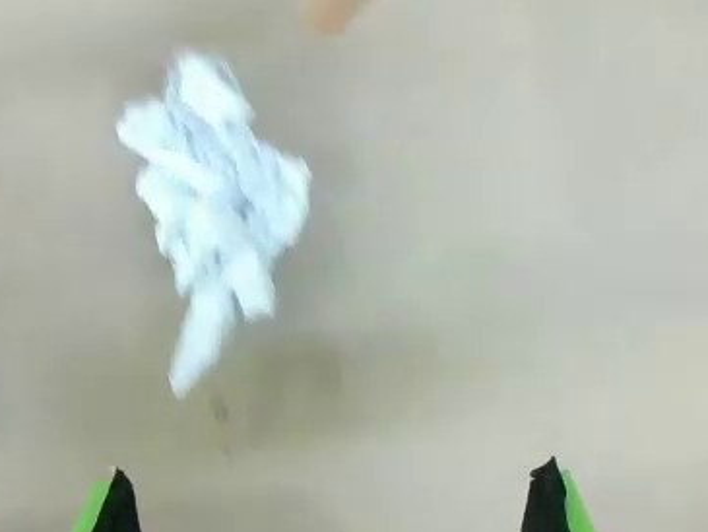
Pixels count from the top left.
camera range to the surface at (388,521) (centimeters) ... 23.4
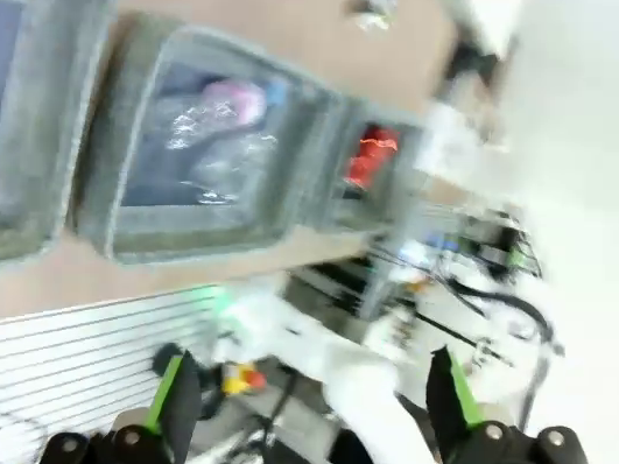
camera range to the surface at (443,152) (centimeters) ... 176.3
